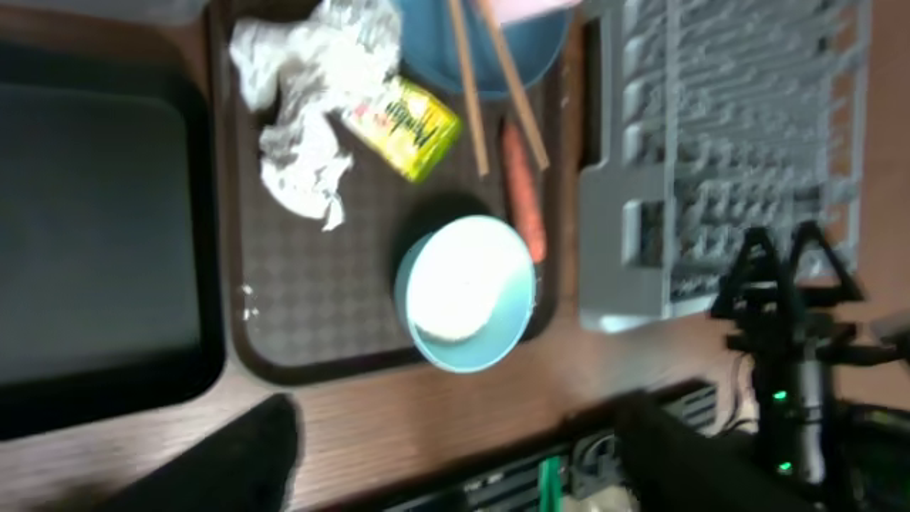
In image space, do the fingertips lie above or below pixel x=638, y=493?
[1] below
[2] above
2
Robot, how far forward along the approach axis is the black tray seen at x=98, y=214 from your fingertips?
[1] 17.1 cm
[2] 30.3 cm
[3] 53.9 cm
1
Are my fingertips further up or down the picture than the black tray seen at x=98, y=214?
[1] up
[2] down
2
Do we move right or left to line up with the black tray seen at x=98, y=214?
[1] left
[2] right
1
